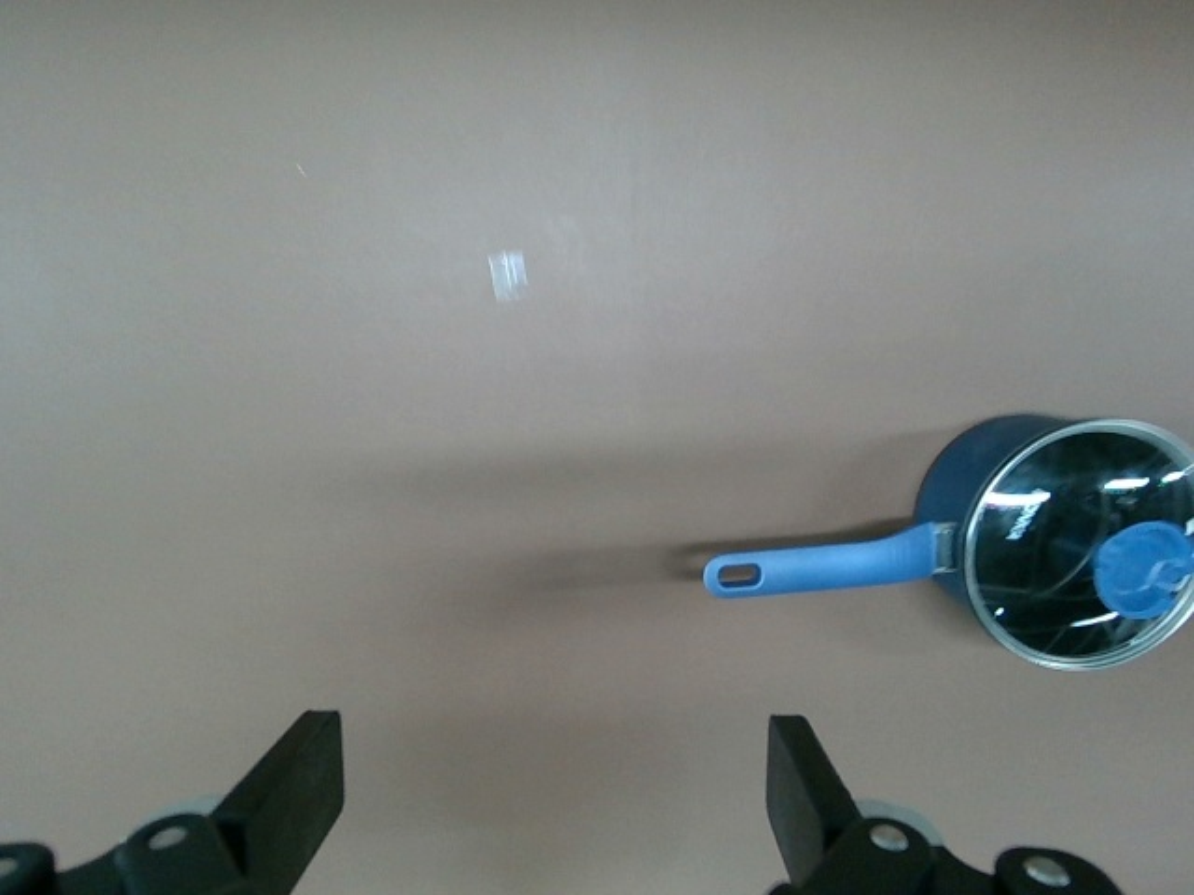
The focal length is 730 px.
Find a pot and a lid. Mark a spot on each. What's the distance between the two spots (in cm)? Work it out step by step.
Pot: pixel (1055, 523), depth ≈ 46.6 cm
Lid: pixel (1079, 586), depth ≈ 46.9 cm
Offset in the image plane ≈ 4.6 cm
Depth offset = 46.9 − 46.6 = 0.3 cm
Straight-line distance = √(offset in the image plane² + depth offset²) = √(4.6² + 0.3²) = 4.6 cm
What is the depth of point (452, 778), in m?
0.58
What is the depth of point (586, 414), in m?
0.53
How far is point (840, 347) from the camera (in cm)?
53.1
